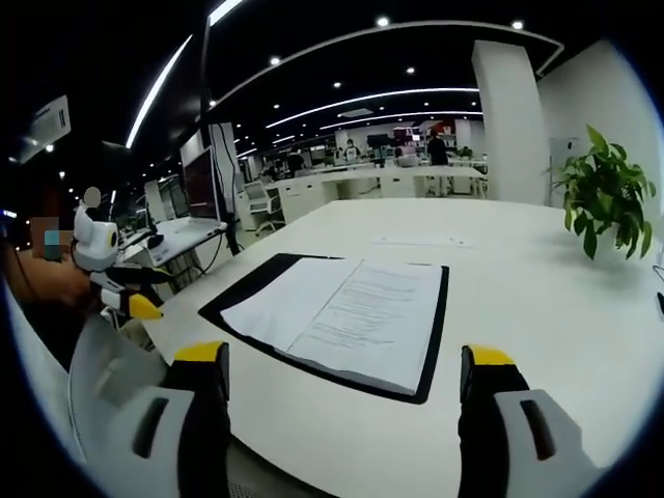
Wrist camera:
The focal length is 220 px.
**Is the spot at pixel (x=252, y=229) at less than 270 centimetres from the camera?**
no

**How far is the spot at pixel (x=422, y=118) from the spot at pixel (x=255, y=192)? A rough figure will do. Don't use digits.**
five hundred forty-four centimetres

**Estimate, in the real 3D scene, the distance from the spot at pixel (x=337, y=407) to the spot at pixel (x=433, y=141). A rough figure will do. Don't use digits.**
four hundred eighty centimetres

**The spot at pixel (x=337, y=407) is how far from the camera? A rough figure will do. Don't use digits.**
twenty-one centimetres

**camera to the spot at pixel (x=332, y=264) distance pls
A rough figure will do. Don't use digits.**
fifty-three centimetres

